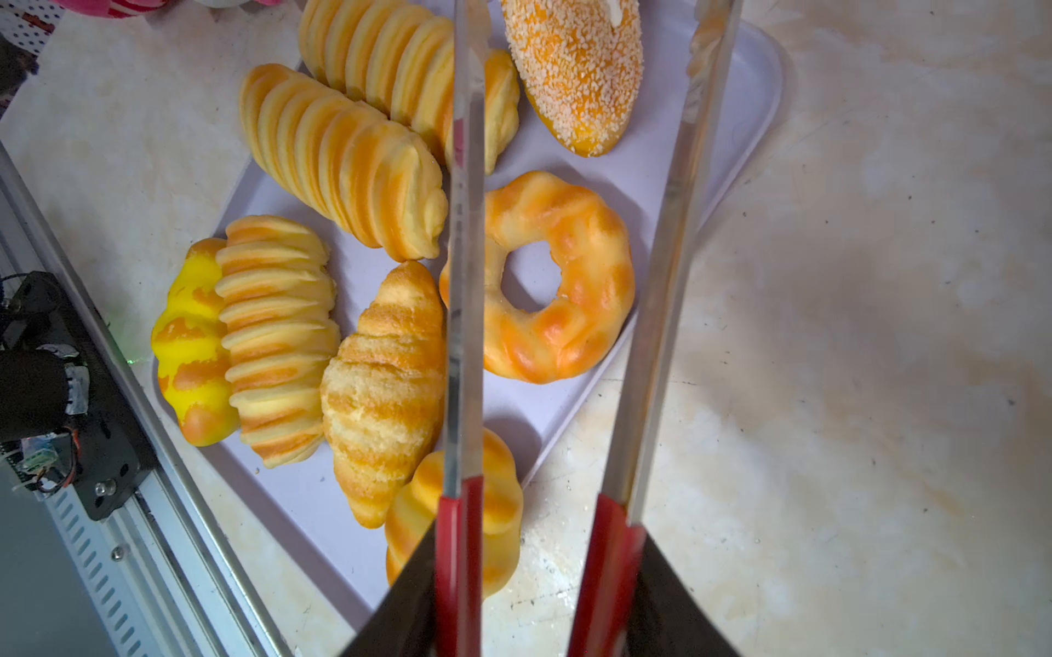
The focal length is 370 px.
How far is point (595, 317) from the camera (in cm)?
17.9
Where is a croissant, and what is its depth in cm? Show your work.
Position in the image: (385, 375)
Endpoints: (383, 282), (383, 522)
Apparent span = 522 - 282 = 240 px
Actual span ≈ 12.5 cm
Distance from the camera = focal length · actual span / apparent span = 370 · 12.5 / 240 = 19.3 cm
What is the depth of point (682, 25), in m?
0.196
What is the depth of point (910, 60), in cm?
17.4
